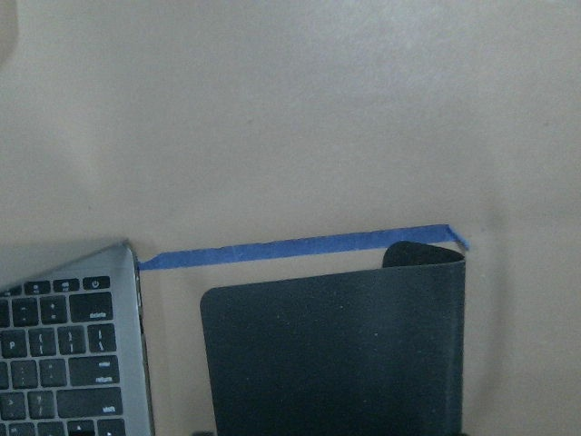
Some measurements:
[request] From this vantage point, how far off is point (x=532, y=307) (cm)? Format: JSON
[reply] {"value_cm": 22.6}
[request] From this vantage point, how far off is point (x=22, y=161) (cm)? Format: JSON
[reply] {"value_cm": 25.6}
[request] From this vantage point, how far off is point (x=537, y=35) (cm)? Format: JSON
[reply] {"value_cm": 22.2}
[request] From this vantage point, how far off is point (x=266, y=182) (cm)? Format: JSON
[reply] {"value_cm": 24.0}
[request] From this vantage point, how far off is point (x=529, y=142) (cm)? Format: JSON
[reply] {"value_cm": 22.4}
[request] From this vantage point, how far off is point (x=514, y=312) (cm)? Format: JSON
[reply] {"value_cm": 22.7}
